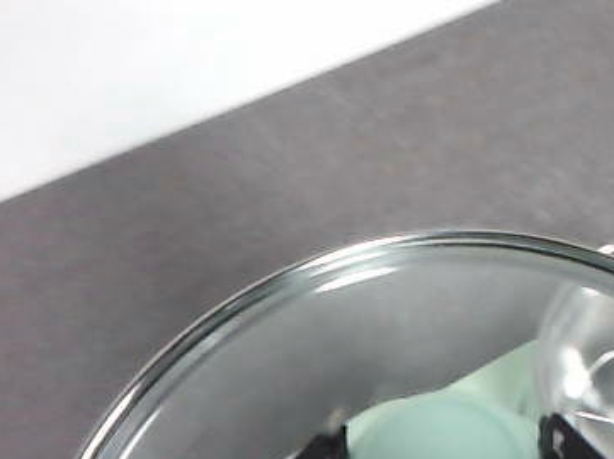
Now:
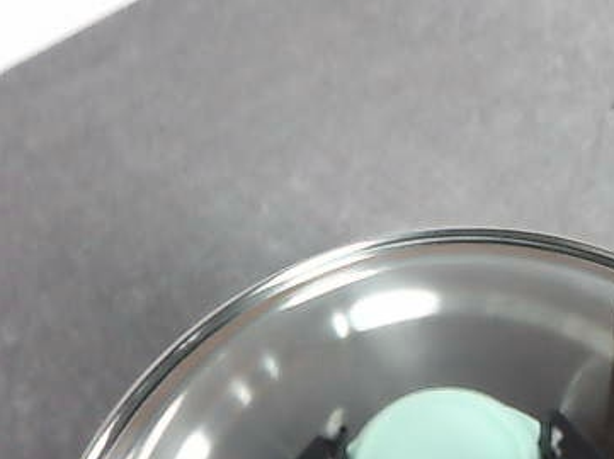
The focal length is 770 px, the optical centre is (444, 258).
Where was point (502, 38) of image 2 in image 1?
out of view
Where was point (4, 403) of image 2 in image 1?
hidden
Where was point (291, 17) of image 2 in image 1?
[563, 51]
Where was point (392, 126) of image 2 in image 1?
out of view
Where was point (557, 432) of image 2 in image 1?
on the gripper
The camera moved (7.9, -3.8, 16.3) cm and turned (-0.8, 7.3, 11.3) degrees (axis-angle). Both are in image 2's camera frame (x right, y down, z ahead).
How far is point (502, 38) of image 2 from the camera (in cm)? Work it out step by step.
In image 1: out of view, so can't triangulate
Depth by eye ≈ 49.7 cm
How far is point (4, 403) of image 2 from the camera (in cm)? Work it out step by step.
In image 1: hidden, so can't triangulate
Depth by eye ≈ 34.0 cm
